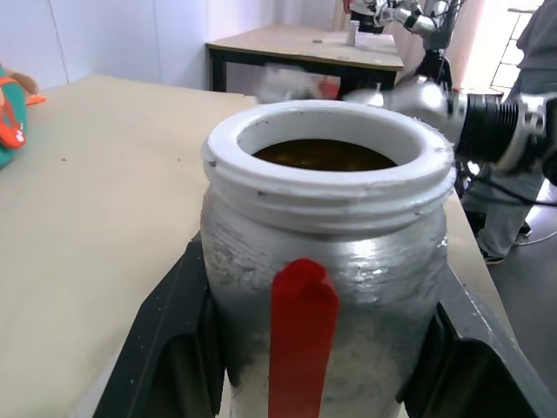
farther-by the surface at (479, 127) vs the surface at (258, 396) ... 204 mm.
farther-by the surface at (514, 162) vs the surface at (448, 297) ... 212 mm.
the surface at (317, 377) z-depth ... 60 mm.
the surface at (255, 405) depth ... 68 mm.
lens-to-surface at (258, 403) distance ... 67 mm.
